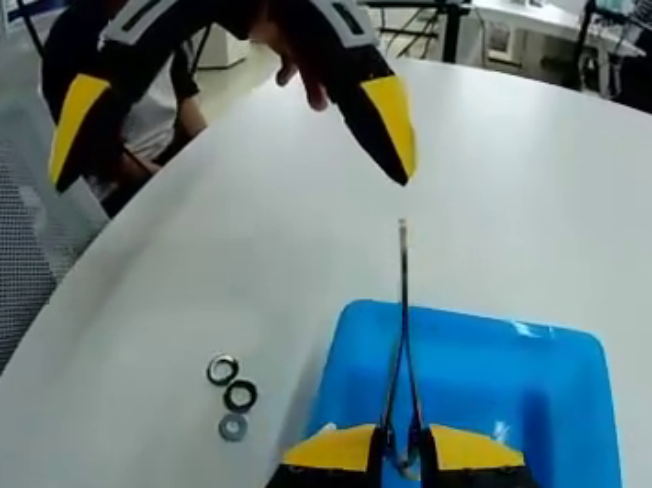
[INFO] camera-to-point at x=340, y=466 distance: 80 mm.
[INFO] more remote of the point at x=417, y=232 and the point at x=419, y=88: The point at x=419, y=88.
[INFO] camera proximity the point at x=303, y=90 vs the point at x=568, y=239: The point at x=568, y=239.
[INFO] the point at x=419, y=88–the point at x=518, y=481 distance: 547 mm.
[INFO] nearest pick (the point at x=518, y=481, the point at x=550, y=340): The point at x=518, y=481.
